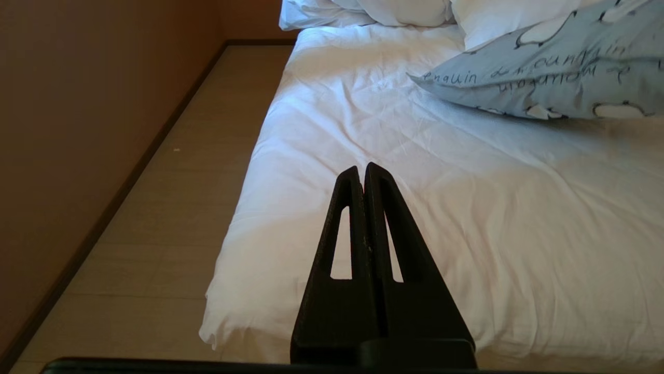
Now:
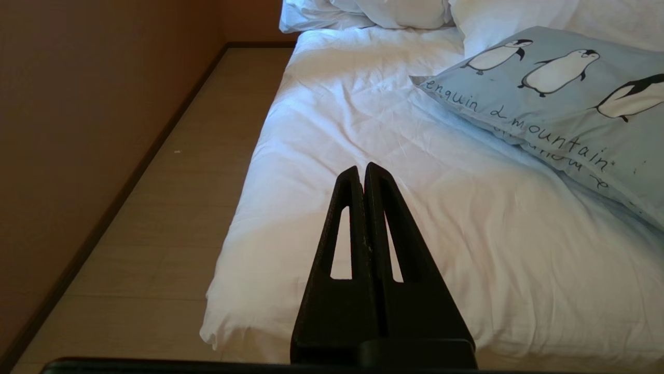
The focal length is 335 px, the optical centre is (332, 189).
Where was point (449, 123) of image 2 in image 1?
[450, 121]
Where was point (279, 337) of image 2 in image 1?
[279, 337]
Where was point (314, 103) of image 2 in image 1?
[314, 101]
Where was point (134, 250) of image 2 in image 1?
[134, 249]
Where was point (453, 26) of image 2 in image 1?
[454, 23]
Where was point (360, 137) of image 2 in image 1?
[360, 136]
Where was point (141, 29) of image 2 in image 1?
[140, 26]
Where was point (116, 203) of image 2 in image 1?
[115, 202]
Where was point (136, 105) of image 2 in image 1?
[135, 103]
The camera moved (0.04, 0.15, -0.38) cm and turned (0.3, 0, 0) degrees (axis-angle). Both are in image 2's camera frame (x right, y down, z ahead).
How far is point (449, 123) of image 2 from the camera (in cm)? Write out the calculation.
In image 1: (450, 121)
Lens distortion: small
Corrected for the turn = (450, 121) rotated by (-0.3, 0, 0) degrees = (450, 123)
Disparity in x = 450 − 449 = 1 px, too small to triangulate
Depth by eye ≈ 68.3 cm
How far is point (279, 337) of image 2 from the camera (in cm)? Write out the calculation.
In image 1: (279, 337)
Lens distortion: small
Corrected for the turn = (279, 337) rotated by (-0.3, 0, 0) degrees = (279, 339)
Disparity in y = 339 − 337 = 2 px, too small to triangulate
Depth by eye ≈ 43.1 cm
